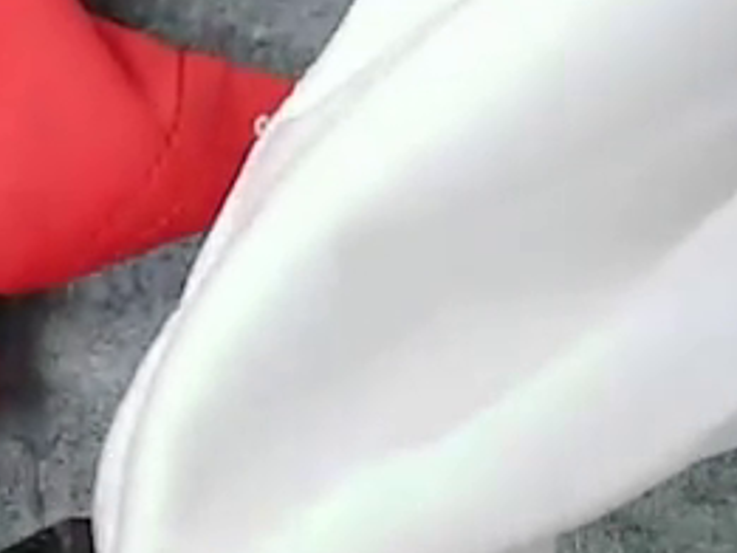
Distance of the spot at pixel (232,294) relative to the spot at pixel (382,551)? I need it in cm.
2.9 cm
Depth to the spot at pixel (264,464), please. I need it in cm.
12.1 cm
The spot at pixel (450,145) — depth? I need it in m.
0.120 m
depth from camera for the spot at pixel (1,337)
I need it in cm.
19.6 cm
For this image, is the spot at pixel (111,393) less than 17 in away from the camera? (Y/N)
Y
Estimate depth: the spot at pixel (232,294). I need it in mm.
118 mm
